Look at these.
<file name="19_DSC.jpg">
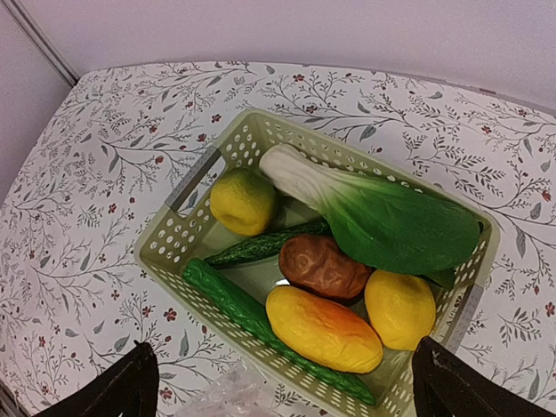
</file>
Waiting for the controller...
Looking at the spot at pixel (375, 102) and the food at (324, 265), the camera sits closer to the food at (324, 265).
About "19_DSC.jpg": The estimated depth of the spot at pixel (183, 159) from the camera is 427 mm.
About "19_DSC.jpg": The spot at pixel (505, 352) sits 236 mm from the camera.
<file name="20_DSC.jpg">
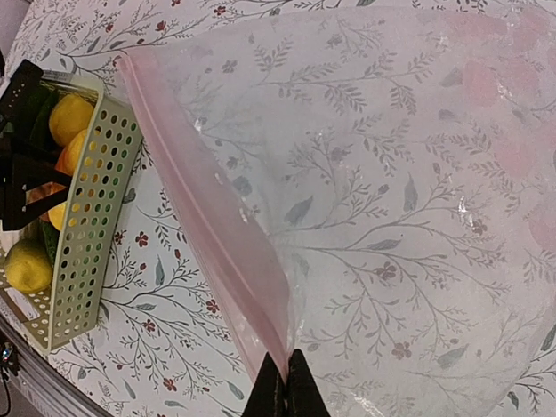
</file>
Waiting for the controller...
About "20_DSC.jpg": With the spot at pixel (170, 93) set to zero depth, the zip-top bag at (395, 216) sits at -56 mm.
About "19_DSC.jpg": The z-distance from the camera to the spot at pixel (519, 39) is 292 mm.
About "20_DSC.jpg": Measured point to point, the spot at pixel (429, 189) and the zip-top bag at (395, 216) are 37 mm apart.
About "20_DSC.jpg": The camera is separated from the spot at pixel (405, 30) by 237 mm.
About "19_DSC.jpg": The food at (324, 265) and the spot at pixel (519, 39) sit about 426 mm from each other.
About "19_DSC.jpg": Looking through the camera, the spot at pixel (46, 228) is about 435 mm away.
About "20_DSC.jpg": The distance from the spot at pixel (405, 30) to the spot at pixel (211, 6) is 214 mm.
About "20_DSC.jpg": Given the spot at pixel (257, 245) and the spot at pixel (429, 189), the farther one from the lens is the spot at pixel (257, 245).
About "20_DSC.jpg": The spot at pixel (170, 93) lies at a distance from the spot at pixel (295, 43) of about 141 mm.
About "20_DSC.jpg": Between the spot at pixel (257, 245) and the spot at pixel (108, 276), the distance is 192 mm.
